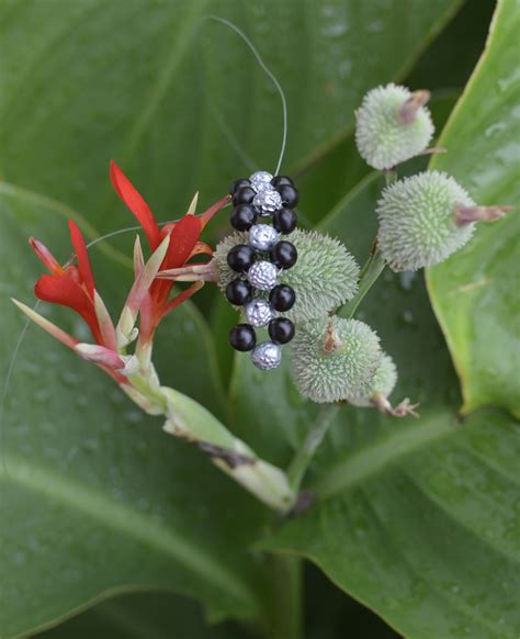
Question: How far off is the green flower stem near (x=369, y=266) from the red flower petal near (x=177, y=253)?
Answer: 4.5cm

Question: If I drew a straight line from the red canna flower near (x=140, y=292) to the spiky green seed pod near (x=307, y=275), how long would it be?
Answer: 4.4cm

Question: camera to the spiky green seed pod near (x=307, y=275) distance pls
Answer: 26.8cm

Question: Is it the case that the red canna flower near (x=140, y=292) is closer to the camera than pixel (x=166, y=358)? (yes/no)
Answer: yes

Question: Assess if the red flower petal near (x=177, y=253) is at a larger distance from the camera than pixel (x=497, y=451). (yes/no)
Answer: no

